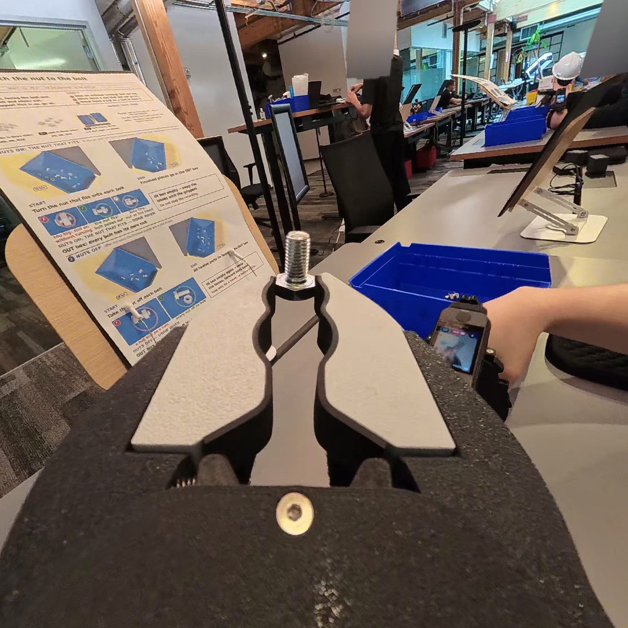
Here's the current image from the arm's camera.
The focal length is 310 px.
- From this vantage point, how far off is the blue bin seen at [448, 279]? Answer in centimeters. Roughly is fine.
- The camera is 69 centimeters from the blue bin seen at [448, 279].
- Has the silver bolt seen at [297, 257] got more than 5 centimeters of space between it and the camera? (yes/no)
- Yes
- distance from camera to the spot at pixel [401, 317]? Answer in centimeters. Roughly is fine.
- It's about 57 centimeters away.
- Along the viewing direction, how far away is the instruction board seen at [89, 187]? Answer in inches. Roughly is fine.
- That's 15 inches.
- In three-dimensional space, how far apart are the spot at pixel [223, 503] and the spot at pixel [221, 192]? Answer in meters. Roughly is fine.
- They're about 0.53 meters apart.
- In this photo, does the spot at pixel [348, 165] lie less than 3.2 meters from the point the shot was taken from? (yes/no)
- Yes
